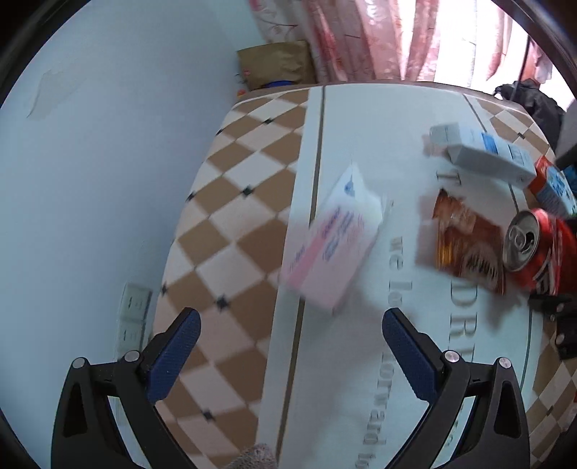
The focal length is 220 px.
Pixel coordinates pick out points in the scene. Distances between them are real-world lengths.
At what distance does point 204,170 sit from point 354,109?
0.209 meters

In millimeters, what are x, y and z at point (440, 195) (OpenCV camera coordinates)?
(124, -40, 149)

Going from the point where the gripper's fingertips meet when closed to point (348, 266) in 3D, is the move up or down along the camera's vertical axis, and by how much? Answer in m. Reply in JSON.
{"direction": "up", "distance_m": 0.021}

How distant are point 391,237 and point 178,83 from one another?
2.362 ft

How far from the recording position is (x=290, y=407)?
0.142 meters

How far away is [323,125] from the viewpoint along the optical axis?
0.235 meters

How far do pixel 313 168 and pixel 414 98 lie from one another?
0.186 metres

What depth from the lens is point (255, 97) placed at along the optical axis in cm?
30.4

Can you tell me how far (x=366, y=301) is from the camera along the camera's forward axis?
0.515 feet

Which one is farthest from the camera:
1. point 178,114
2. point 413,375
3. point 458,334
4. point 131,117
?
point 178,114

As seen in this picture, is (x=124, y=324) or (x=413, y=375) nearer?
(x=413, y=375)

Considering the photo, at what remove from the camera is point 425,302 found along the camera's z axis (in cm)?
14.2

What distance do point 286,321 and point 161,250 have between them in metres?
0.517

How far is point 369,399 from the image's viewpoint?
0.128m

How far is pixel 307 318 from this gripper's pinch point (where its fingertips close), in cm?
4.4

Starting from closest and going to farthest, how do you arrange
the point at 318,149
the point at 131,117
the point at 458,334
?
the point at 458,334
the point at 318,149
the point at 131,117

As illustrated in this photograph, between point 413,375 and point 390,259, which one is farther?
point 390,259

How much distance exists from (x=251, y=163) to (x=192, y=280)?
14.6 cm

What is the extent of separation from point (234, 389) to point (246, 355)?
0.036 m

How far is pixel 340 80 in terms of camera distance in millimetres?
678

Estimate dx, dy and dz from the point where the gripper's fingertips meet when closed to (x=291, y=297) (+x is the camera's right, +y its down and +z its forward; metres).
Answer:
(0.002, 0.008, 0.045)

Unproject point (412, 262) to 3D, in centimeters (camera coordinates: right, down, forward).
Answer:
(9.7, 1.4, 15.6)

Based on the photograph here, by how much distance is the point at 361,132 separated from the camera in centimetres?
21.5

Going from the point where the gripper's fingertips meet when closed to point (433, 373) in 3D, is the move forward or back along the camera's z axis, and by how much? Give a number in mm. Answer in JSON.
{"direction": "back", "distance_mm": 74}

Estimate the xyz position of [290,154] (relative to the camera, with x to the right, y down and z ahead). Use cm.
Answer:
(0.0, -10.0, 23.1)

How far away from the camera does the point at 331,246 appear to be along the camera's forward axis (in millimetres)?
144

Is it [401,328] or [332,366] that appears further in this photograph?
[332,366]
